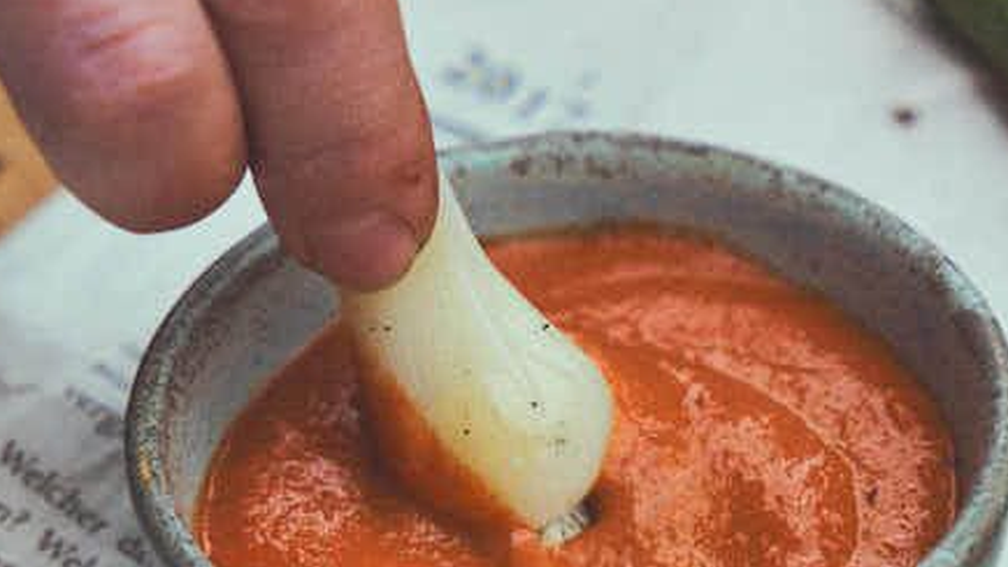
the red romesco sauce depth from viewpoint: 0.437 meters.
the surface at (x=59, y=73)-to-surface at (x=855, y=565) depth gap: 0.063 meters.
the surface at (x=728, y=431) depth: 0.451 meters.
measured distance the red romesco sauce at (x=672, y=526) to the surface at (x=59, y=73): 0.101 meters.
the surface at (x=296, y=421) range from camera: 0.449 meters.
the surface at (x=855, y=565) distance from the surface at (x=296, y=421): 0.077 meters.
